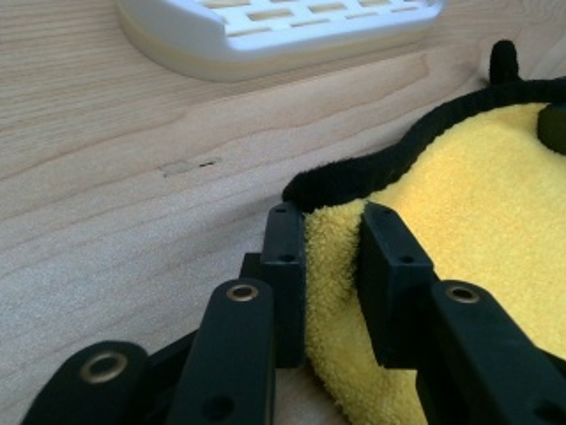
i need the depth for the spot at pixel x=478, y=133
Answer: ~158 millimetres
As seen in the photo, which lies farther from the camera: the spot at pixel x=315, y=399 or the spot at pixel x=229, y=64?
Answer: the spot at pixel x=229, y=64
Report the depth value at the spot at pixel x=439, y=36.
Answer: ~213 millimetres
depth check: the spot at pixel x=441, y=179 vs the spot at pixel x=269, y=301, which is farther
Answer: the spot at pixel x=441, y=179
